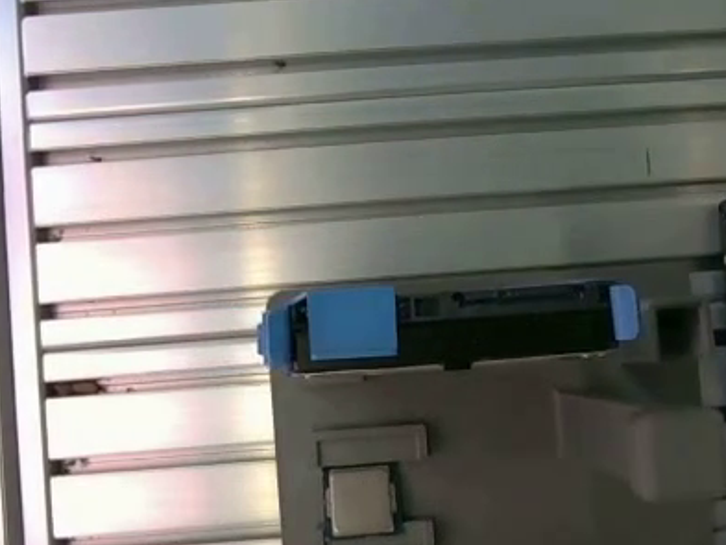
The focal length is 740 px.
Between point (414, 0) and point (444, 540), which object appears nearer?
point (444, 540)

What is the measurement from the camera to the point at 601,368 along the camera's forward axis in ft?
1.206

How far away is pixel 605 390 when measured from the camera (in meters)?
0.367

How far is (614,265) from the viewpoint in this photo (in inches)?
14.87

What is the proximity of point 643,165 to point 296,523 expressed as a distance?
0.258 m

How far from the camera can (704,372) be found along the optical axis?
0.374m

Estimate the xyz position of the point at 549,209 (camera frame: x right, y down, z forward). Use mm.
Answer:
(98, -33, 383)

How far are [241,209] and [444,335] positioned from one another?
0.193 metres

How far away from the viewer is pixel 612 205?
1.257ft

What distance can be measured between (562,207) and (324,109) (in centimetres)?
13.5

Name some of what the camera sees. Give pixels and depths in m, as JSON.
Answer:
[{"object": "grey tray", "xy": [505, 459], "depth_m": 0.362}]

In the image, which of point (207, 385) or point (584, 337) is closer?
point (584, 337)

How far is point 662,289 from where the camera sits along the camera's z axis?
0.374m

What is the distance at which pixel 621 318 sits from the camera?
0.213 m

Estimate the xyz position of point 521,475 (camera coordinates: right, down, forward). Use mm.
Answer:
(80, 102, 361)

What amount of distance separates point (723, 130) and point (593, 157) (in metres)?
0.072

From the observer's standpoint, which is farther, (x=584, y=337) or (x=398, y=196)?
(x=398, y=196)

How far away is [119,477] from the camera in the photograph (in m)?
0.372
